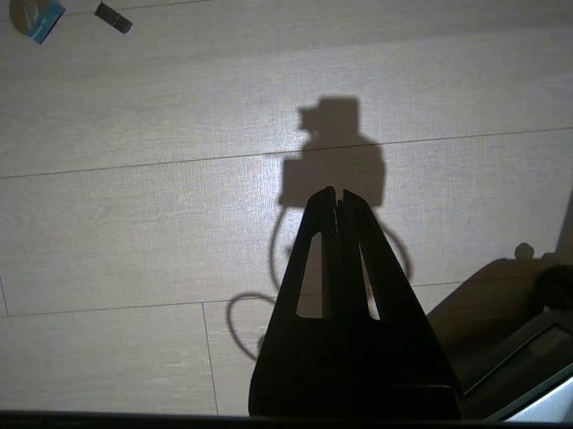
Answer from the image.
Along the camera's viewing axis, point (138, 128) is 0.532 meters out.
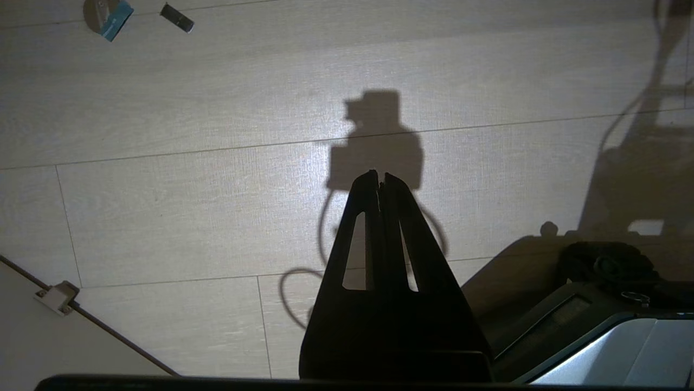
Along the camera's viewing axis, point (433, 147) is 0.524 meters out.
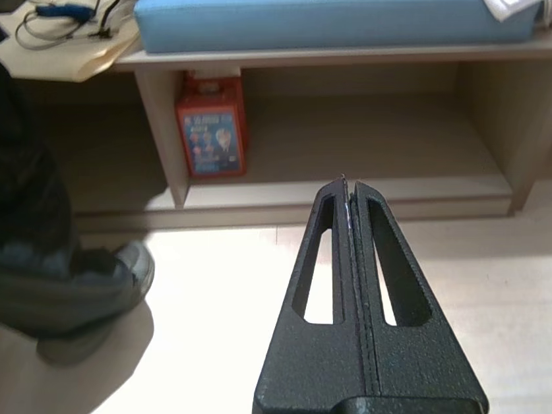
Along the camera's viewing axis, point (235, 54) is 0.806 meters out.
